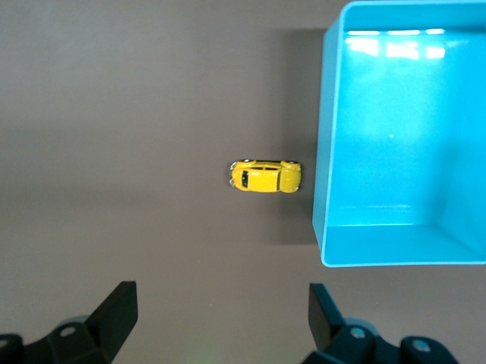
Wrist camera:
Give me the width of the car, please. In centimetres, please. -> Approximately 4.7 cm.
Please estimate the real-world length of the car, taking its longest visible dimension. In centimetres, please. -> Approximately 10.8 cm.
